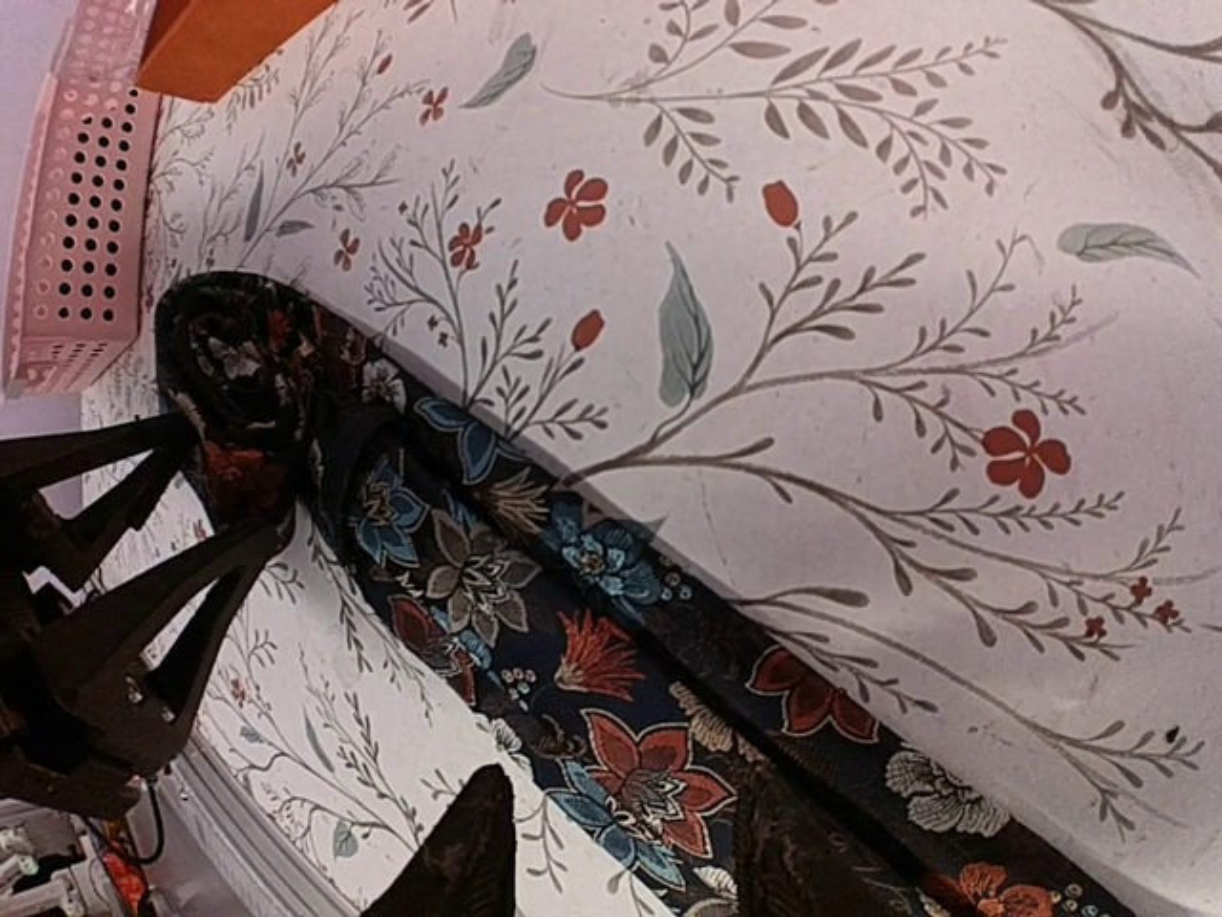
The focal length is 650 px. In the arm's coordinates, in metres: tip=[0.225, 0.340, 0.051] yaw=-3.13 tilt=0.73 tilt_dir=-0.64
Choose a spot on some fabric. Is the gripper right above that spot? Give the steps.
Fabric: pixel (669, 725)
Going straight down, the gripper lands at: (707, 723)
Gap right in the picture ≈ -0.008 m
Gap up in the picture ≈ -0.001 m
Picture right, in the arm's axes = (cos(yaw), sin(yaw)) = (cos(-3.13), sin(-3.13)) = (-1.000, -0.012)
Picture up, in the arm's axes = (-sin(yaw), cos(yaw)) = (0.012, -1.000)
Move = gap right * picture right + gap up * picture up = -0.008 * (-1.000, -0.012) + (-0.001) * (0.012, -1.000) = (0.008, 0.001) m
Goal = tip + move = (0.225, 0.340) + (0.008, 0.001) = (0.233, 0.341) m
Distance to move = sqrt(0.008^2 + 0.001^2) = 0.008 m
Lined up (within 0.02 m)? 0.008 < 0.02, so yes
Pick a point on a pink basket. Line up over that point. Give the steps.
Pink basket: pixel (79, 234)
Going straight down, the gripper lands at: (707, 723)
Gap right in the picture ≈ -0.383 m
Gap up in the picture ≈ 0.191 m
Picture right, in the arm's axes = (cos(yaw), sin(yaw)) = (cos(-3.13), sin(-3.13)) = (-1.000, -0.012)
Picture up, in the arm's axes = (-sin(yaw), cos(yaw)) = (0.012, -1.000)
Move = gap right * picture right + gap up * picture up = -0.383 * (-1.000, -0.012) + 0.191 * (0.012, -1.000) = (0.385, -0.186) m
Goal = tip + move = (0.225, 0.340) + (0.385, -0.186) = (0.610, 0.154) m
Distance to move = sqrt(0.385^2 + (-0.186)^2) = 0.428 m
Lined up already (within 0.02 m)? 0.428 >= 0.02, so no
